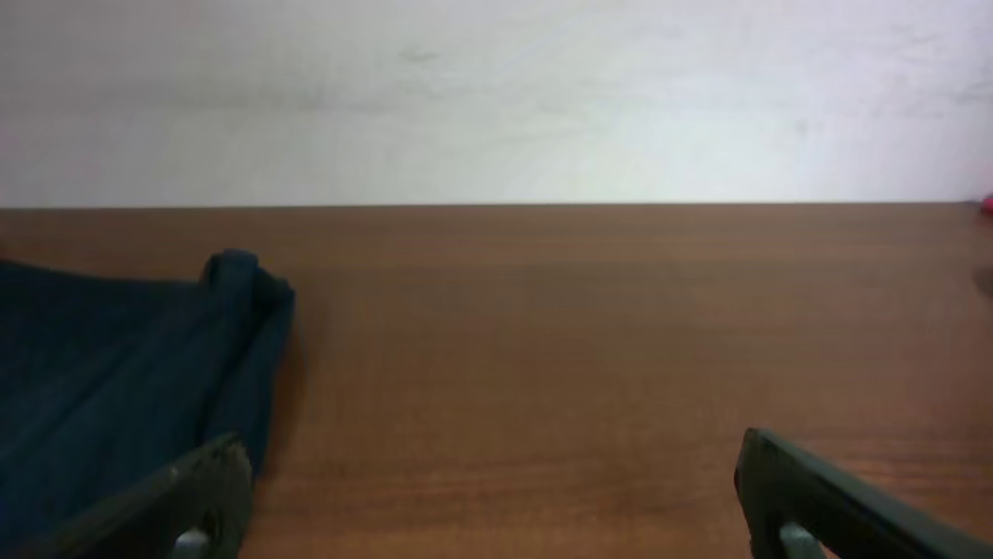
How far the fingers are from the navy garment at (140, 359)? approx 275 mm
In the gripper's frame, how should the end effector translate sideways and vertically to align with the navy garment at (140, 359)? left 202 mm; down 92 mm
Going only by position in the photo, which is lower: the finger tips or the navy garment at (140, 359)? the finger tips
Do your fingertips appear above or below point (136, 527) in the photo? above
